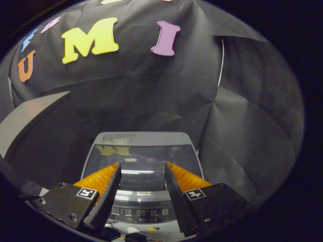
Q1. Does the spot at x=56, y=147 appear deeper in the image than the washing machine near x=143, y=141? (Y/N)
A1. N.

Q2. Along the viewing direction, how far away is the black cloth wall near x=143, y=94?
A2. 66.6 cm.

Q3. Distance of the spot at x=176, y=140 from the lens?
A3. 35.5 cm.

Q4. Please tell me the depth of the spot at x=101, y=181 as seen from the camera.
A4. 8.3 cm.

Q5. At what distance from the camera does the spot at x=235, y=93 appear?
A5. 44.8 cm.

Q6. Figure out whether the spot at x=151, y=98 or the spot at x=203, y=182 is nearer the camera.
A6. The spot at x=203, y=182.

